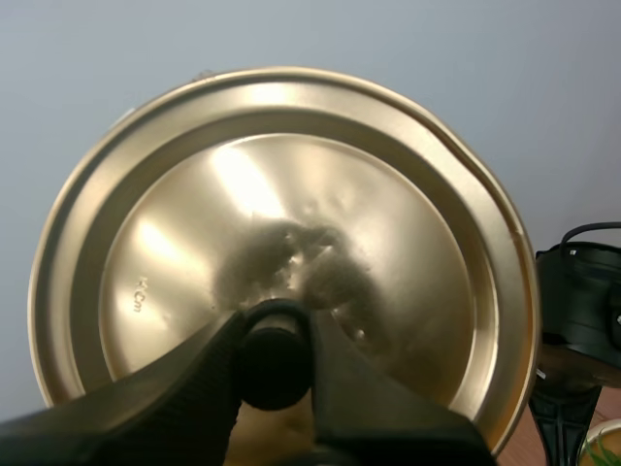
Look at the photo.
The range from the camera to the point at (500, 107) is 37.3 centimeters.
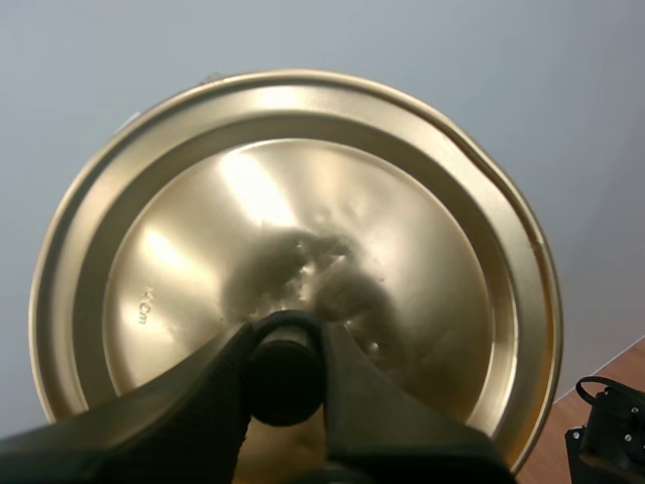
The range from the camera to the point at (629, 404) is 30.2 centimeters.
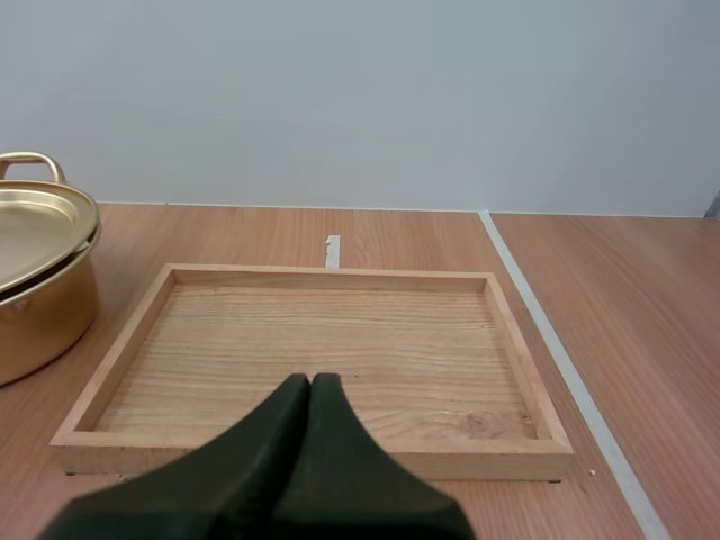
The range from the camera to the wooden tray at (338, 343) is 29.8 centimeters.
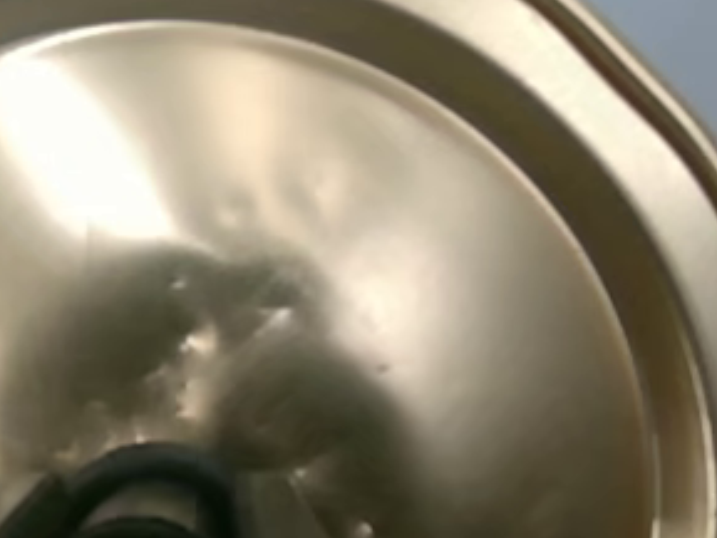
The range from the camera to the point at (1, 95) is 14.5 centimeters.
